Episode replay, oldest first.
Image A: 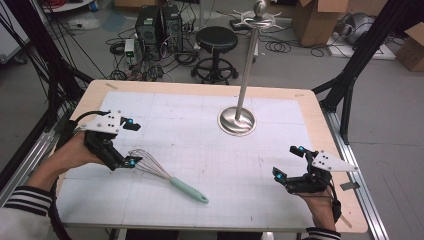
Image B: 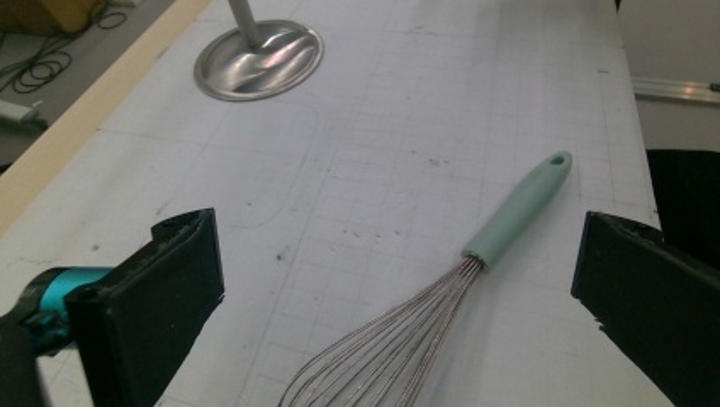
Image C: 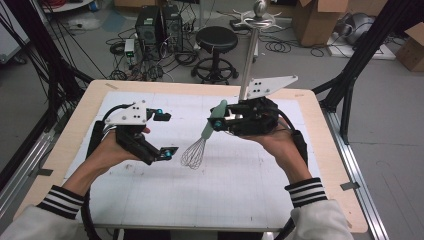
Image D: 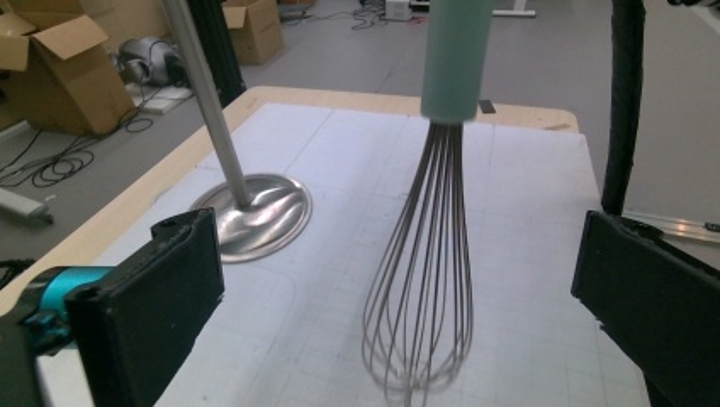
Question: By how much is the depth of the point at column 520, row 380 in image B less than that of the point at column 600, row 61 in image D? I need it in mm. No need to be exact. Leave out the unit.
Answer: 1994

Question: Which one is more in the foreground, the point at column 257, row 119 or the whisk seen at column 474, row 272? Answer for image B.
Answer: whisk seen at column 474, row 272

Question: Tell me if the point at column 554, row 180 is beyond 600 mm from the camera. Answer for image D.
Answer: no

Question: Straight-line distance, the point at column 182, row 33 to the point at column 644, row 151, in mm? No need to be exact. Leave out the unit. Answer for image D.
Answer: 1832

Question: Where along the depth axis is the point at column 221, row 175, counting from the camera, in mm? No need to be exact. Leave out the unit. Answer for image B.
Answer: 327

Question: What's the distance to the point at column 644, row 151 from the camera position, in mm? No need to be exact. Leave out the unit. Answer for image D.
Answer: 1539

